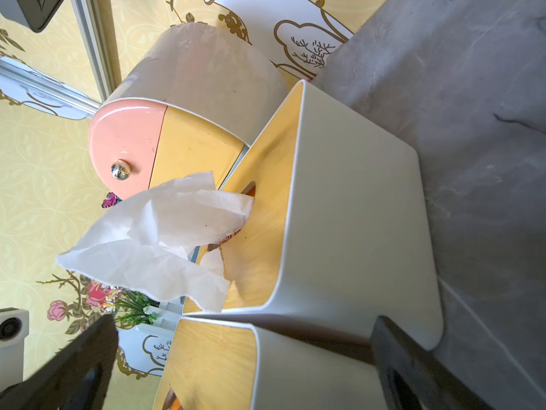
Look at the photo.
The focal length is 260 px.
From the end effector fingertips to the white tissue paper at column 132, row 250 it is 2.8 inches.
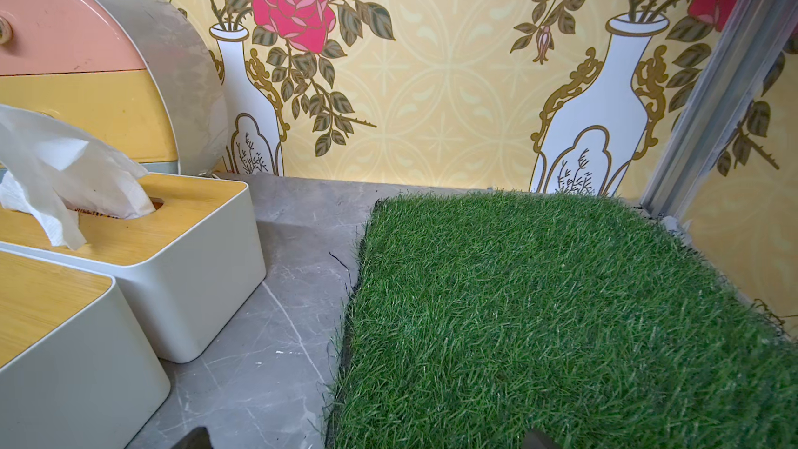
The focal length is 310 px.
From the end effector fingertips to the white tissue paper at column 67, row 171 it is 9.6 inches.
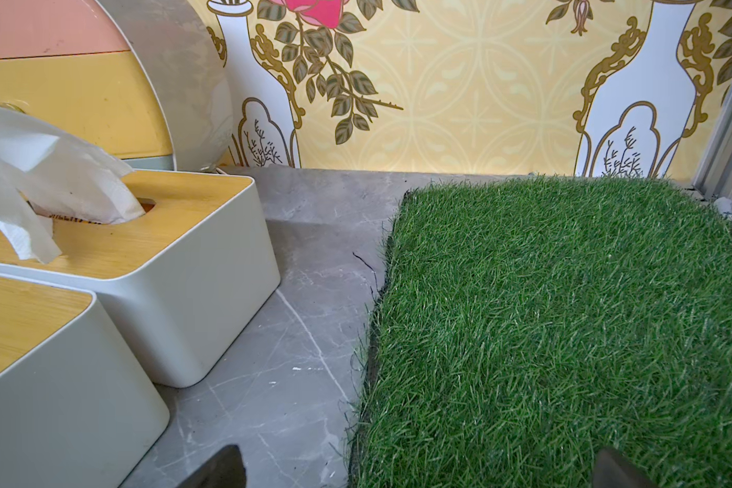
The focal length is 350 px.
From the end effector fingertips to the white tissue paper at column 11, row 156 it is 9.9 inches.
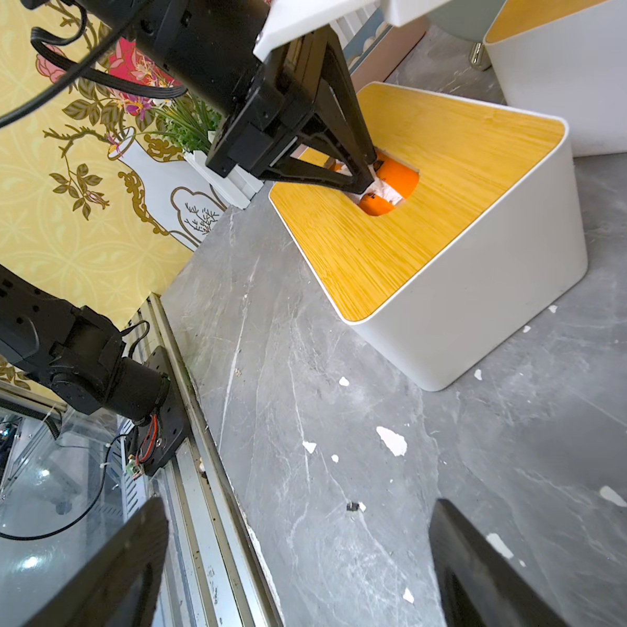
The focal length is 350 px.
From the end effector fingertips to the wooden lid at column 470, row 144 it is 7.5 inches.
